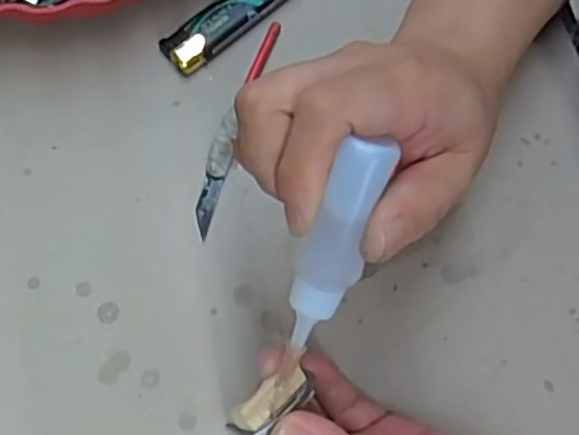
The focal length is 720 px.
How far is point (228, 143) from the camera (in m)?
0.361
